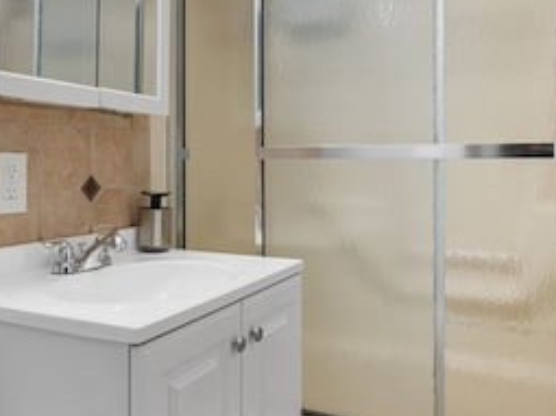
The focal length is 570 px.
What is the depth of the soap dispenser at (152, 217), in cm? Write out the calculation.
Edges: (154, 190), (154, 253)
Actual size ≈ 17.2 cm
Apparent size = 253 - 190 = 63 px
Distance = focal length * actual size / apparent size = 570 * 17.2 / 63 = 155.6 cm
